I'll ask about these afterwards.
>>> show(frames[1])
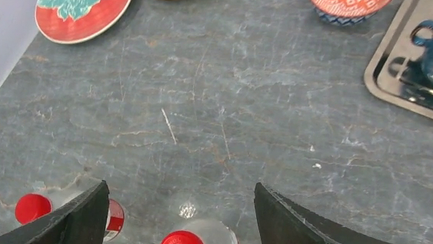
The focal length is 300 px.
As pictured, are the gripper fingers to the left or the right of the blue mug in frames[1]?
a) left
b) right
a
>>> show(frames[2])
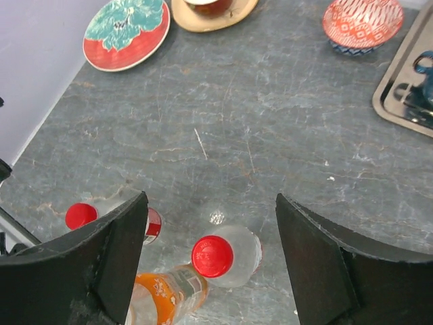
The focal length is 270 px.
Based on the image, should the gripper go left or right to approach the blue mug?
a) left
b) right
b
